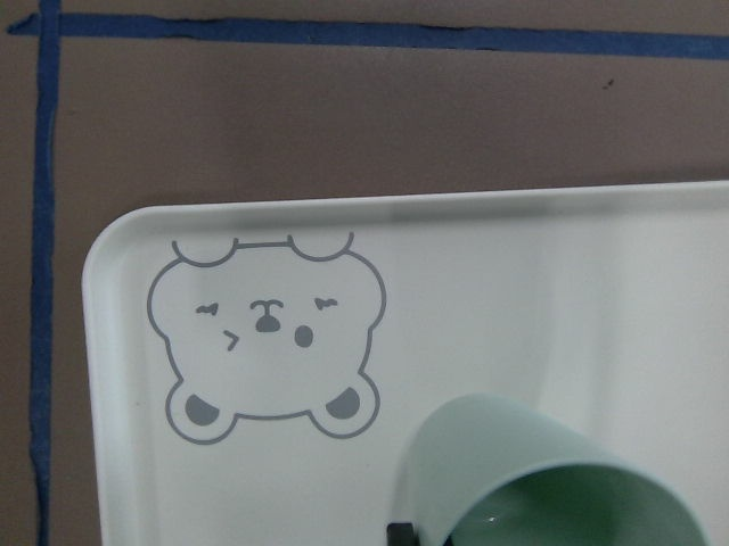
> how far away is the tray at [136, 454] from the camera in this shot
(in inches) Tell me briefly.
I'd estimate 9.0 inches.
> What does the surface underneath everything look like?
It is a plain brown surface with strips of blue tape on it.
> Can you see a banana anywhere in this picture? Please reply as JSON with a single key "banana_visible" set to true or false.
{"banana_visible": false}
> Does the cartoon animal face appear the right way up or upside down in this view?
Upside down
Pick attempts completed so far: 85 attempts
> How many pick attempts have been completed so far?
So far, 85 pick attempts have been completed.
